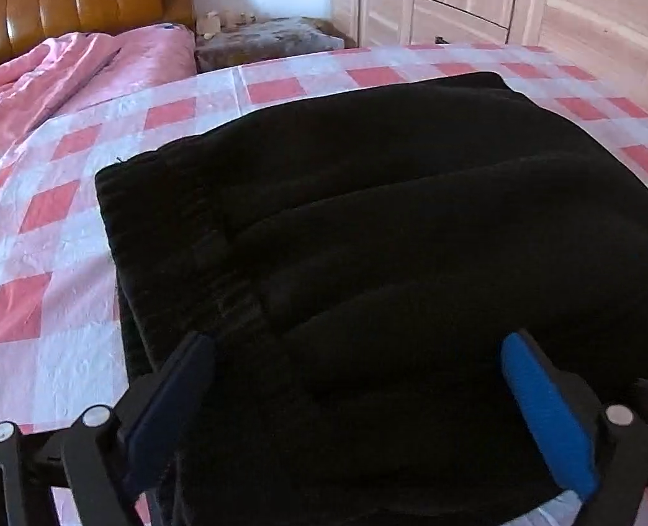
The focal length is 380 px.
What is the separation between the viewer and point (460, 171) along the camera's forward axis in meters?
0.165

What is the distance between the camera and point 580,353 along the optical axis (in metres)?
0.108

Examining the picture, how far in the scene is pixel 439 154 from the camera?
182mm

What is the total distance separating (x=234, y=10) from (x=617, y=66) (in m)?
1.552

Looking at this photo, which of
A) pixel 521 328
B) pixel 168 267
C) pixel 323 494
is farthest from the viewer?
pixel 168 267

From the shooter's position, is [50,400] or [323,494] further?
[50,400]

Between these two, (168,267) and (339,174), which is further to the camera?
(339,174)

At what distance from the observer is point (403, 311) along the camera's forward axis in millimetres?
113

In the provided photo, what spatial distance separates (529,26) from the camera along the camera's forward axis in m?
0.536

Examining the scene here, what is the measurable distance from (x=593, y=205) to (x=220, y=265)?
0.172m

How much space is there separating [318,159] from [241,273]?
0.069 m

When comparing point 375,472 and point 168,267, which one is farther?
point 168,267

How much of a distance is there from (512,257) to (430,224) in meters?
0.034

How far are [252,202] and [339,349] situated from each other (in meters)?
0.074

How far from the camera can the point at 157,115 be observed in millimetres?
352

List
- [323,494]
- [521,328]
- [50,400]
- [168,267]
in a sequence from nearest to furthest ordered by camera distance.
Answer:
[323,494] → [521,328] → [168,267] → [50,400]

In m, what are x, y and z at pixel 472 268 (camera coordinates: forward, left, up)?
(0.128, -0.052, -0.002)

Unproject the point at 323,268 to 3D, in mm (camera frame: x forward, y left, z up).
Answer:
(130, 0, -2)

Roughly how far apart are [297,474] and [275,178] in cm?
11.7

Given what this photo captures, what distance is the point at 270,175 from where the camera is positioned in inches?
6.35

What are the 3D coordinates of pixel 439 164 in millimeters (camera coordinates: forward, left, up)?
(177, -56, 48)

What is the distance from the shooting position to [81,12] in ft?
3.348

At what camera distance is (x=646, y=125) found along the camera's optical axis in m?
0.336
